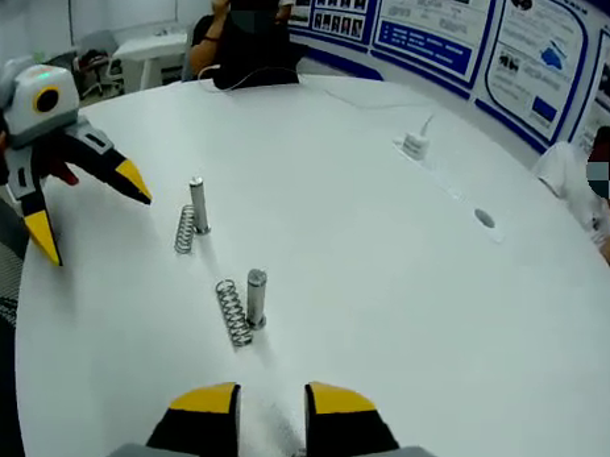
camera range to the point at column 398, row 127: 22 inches.
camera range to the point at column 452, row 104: 74 inches.
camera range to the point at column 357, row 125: 20 inches.
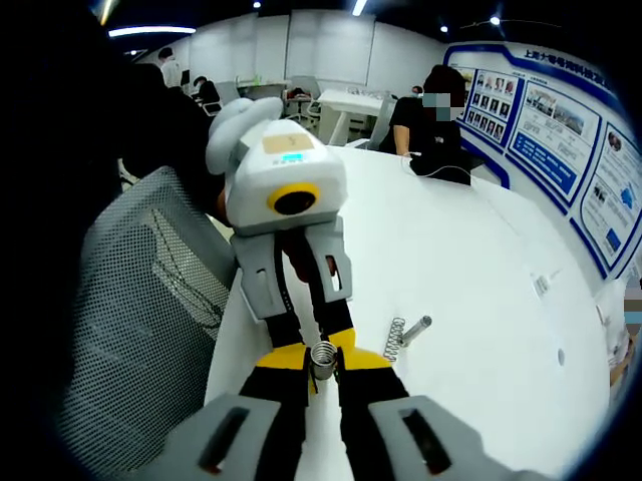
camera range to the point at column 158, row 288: 6 inches.
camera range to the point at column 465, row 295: 10 inches.
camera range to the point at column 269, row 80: 121 inches.
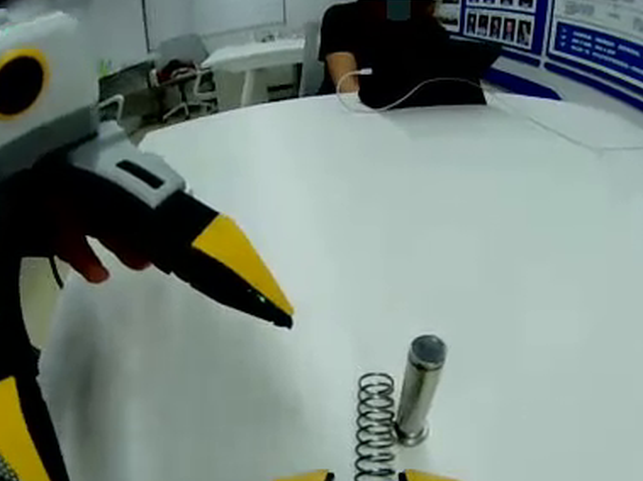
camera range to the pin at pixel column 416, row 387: 4 inches.
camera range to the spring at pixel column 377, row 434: 5 inches.
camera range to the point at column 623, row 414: 4 inches.
